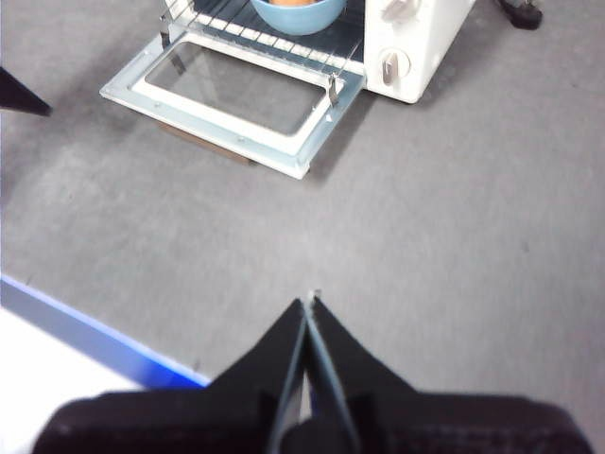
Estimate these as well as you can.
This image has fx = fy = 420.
Prompt: For this image, determine the depth of the blue bowl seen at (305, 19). Use centimeters.
Response: 44.5

Prompt: What is the lateral distance, with direction, from the gripper tips to the blue bowl (centimeters)? Positive means right.
Response: -0.3

Prompt: In the end effector frame, what up/down move lines me up with the blue bowl (centimeters)? Use signs: + is down.
Response: -11.1

